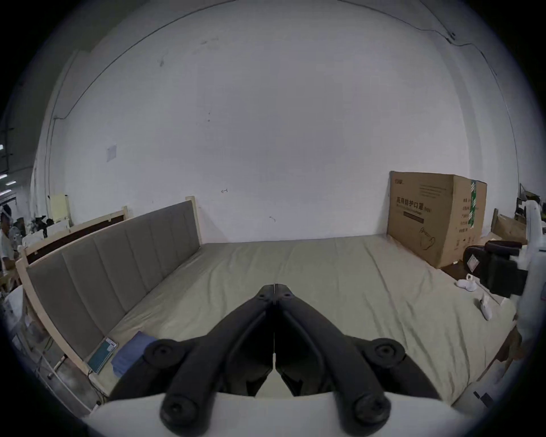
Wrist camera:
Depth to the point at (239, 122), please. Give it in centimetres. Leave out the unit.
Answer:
98.1
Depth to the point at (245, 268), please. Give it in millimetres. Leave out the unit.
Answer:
807
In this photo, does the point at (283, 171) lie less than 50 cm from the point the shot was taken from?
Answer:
no
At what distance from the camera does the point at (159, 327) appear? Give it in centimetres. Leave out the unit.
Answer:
39.3
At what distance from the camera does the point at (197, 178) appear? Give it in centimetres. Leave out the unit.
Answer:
110.1
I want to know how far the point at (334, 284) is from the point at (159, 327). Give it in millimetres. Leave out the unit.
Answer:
707
